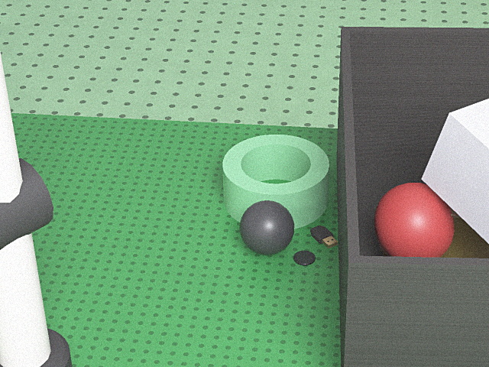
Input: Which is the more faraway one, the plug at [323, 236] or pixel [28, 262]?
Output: the plug at [323, 236]
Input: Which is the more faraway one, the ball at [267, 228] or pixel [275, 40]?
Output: pixel [275, 40]
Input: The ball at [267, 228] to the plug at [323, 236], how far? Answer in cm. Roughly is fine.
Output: 8 centimetres
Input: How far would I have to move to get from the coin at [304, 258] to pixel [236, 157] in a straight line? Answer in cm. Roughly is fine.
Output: 15 centimetres
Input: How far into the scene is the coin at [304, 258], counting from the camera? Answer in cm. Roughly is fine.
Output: 116 centimetres
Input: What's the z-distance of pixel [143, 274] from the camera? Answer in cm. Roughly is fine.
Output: 114 centimetres
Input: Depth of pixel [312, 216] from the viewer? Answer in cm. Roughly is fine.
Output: 120 centimetres
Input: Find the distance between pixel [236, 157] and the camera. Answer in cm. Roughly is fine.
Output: 123 centimetres
